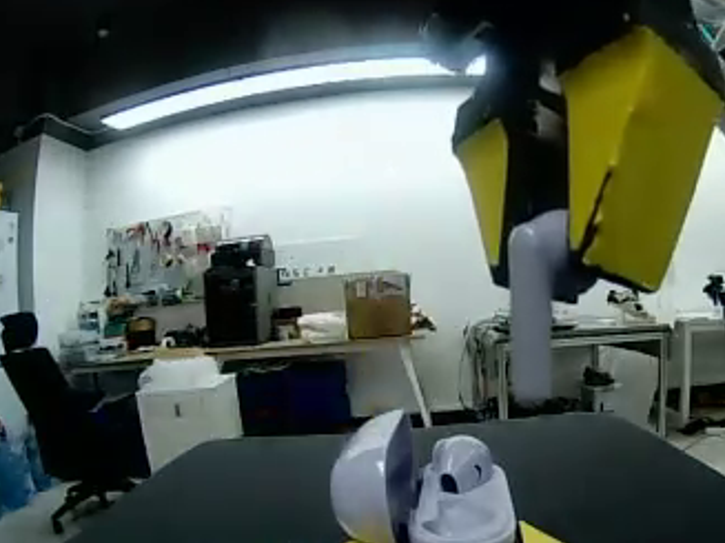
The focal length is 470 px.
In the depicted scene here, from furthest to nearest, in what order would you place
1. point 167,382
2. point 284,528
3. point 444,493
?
1. point 167,382
2. point 284,528
3. point 444,493

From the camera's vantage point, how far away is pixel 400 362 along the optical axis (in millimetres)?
3056

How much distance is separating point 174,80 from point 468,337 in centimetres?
276.9

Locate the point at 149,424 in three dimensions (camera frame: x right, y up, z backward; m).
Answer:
(-1.080, -0.682, -2.050)

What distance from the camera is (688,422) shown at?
94.08 inches

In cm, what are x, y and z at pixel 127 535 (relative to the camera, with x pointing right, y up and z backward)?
(-25.7, -24.5, -37.9)

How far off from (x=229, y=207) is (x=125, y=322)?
3.938 feet

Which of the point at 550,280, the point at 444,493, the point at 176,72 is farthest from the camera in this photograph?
the point at 176,72

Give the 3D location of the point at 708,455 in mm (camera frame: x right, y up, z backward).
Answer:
(1917, -993, -1946)

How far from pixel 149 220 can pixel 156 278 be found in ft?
1.545

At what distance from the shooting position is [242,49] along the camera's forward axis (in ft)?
9.972

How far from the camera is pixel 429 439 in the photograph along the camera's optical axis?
0.624 metres

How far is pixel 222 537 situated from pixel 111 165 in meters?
4.030

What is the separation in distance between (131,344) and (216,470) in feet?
9.958

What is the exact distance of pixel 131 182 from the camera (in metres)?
3.548

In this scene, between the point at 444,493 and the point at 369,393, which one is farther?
the point at 369,393

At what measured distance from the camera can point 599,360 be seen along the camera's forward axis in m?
2.851

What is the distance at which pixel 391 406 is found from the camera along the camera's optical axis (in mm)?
3052

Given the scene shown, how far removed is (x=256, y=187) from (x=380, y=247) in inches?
40.73

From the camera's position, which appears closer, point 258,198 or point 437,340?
point 437,340

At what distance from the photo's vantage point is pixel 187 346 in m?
3.087

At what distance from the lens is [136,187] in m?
3.535
